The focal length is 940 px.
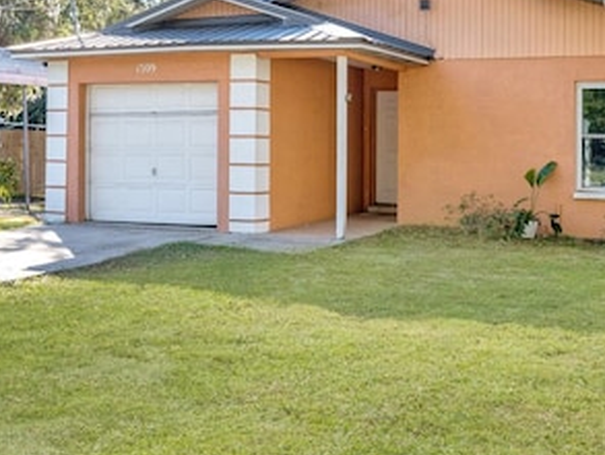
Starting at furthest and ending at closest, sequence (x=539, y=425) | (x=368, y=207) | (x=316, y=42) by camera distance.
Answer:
(x=368, y=207) → (x=316, y=42) → (x=539, y=425)

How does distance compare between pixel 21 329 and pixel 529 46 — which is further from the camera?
pixel 529 46

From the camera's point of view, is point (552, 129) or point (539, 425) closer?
point (539, 425)

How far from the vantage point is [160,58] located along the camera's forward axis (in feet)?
43.1

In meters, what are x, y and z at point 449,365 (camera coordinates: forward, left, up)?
(5.83, -0.89, -0.83)

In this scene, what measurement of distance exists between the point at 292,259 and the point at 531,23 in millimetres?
5422

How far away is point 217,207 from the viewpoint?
13068 mm

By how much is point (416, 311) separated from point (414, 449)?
3.29 meters

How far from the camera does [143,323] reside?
271 inches

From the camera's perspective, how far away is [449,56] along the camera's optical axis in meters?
13.8

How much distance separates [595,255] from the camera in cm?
1148

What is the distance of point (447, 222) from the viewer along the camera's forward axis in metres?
13.8

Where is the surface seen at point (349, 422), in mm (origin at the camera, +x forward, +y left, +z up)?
(4704, -230, -963)

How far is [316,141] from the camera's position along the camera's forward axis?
14.7 m

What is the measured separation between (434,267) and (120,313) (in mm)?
3950

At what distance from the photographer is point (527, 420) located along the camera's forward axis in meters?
4.79

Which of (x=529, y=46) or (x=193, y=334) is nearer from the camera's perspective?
(x=193, y=334)

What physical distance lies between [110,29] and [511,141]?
249 inches

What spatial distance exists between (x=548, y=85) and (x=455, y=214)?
7.27ft

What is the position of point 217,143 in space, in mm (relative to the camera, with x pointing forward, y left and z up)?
(12948, 1181, 1164)

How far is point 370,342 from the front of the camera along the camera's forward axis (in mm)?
6430

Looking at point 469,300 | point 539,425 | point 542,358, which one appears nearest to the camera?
point 539,425

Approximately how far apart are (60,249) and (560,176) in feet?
22.6
